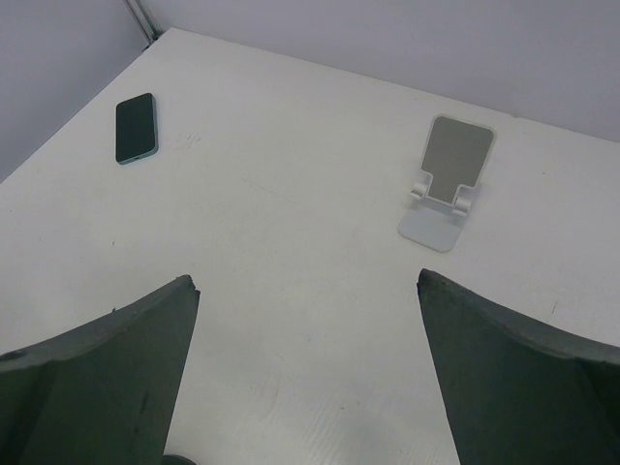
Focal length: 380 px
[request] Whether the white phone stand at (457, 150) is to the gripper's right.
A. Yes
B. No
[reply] A
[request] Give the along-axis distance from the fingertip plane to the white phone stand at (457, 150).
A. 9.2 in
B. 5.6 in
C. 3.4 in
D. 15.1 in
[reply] A
